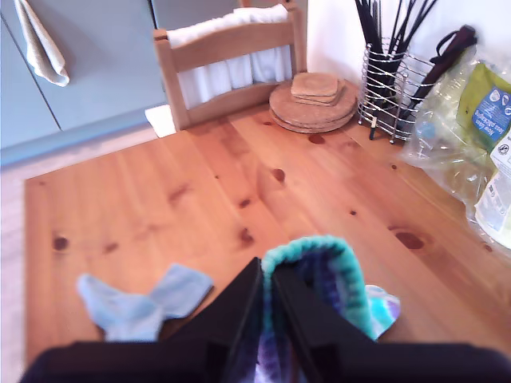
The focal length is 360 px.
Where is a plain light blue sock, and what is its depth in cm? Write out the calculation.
Position in the image: (128, 317)
Opposite edges: (88, 311), (203, 298)
Span in pixels = √((203 - 88)² + (311 - 298)²) = 116 px
Physical span ≈ 14.0 cm
Distance = focal length · physical span / span in pixels = 360 · 14.0 / 116 = 43.4 cm
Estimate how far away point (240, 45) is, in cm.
76.1
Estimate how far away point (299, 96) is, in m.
0.765
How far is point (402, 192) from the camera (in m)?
0.601
